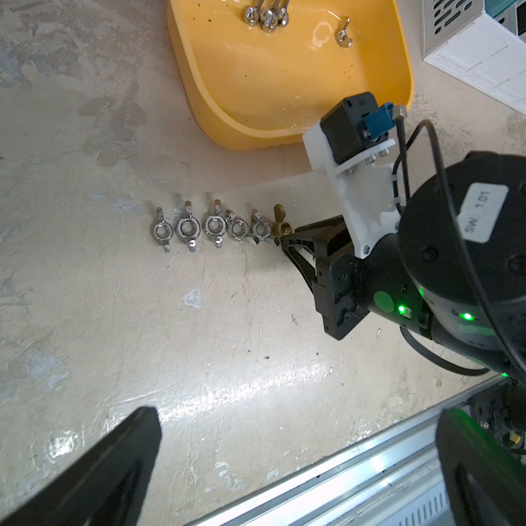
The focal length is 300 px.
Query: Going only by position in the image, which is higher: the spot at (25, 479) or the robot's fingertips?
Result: the robot's fingertips
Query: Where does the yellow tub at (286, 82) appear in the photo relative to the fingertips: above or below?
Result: above
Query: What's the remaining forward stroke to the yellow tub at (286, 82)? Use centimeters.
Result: 29.7 cm
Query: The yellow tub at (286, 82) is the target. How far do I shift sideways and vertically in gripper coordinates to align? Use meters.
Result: 0.018 m left and 0.100 m up
